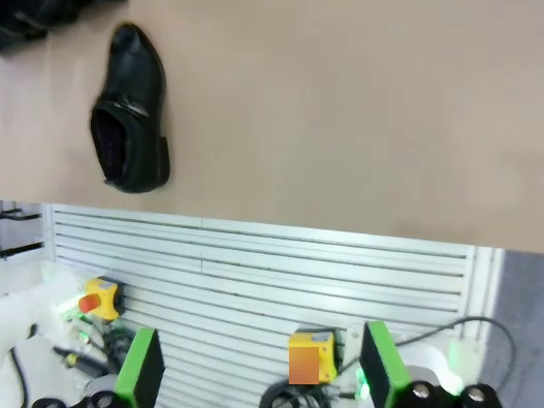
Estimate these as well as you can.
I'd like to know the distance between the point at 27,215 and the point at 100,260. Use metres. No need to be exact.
Roughly 1.74 m
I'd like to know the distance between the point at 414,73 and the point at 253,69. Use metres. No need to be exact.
Roughly 0.21 m
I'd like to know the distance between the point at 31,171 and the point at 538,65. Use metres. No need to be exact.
Roughly 0.90 m
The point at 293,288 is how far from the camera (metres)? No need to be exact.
Roughly 0.64 m
